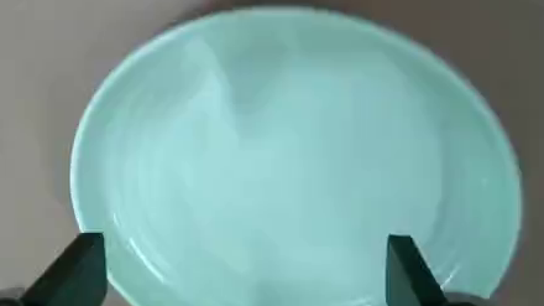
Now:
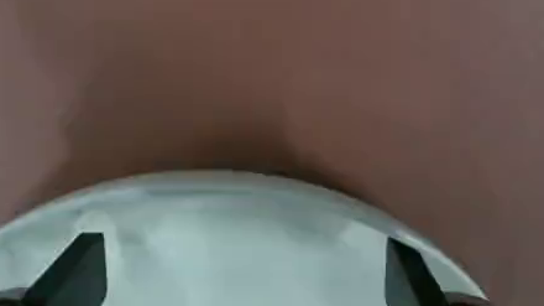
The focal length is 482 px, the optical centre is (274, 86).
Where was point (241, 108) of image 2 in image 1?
out of view
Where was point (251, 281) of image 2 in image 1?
[377, 80]
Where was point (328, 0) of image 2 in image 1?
out of view
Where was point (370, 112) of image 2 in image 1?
out of view
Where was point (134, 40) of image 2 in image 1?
out of view
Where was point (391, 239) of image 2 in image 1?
on the gripper
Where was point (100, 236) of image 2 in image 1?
on the gripper
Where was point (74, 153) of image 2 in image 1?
out of view
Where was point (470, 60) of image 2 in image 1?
out of view
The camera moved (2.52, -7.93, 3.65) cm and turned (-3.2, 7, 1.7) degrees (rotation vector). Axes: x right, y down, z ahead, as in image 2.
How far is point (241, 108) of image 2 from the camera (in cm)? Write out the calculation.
Same point in image 1: out of view, so can't triangulate
Depth ≈ 14.0 cm
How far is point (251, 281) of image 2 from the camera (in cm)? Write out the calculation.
Same point in image 1: (377, 80)
Lens distortion: small
Without the rotation = (377, 80) rotated by (3.2, -7, -1.7) degrees = (316, 51)
Shift in y = 51 - 281 = -230 px
Pixels from centre = 51 - 86 = -35 px
Depth = (focal length × move down - pixels from centre × move ahead) / shift = (482 × (-7.93) - (-35) × 3.65) / (-230) = (-3822.26 - (-127.75)) / (-230) = -3694.51 / (-230) = 16.1 cm
